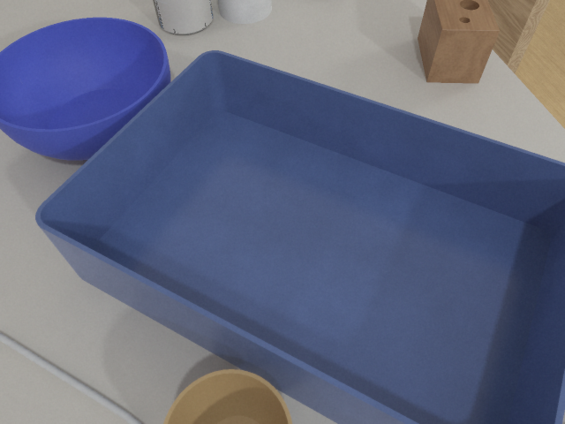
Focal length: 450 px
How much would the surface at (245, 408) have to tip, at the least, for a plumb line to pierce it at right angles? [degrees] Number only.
64
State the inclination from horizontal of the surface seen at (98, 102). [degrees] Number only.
0
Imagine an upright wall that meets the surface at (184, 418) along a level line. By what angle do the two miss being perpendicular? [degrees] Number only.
82
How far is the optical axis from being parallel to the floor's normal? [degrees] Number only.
36
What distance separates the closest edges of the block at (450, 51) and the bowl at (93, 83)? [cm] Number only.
25.6
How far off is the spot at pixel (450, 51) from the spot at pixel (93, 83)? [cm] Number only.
36.3
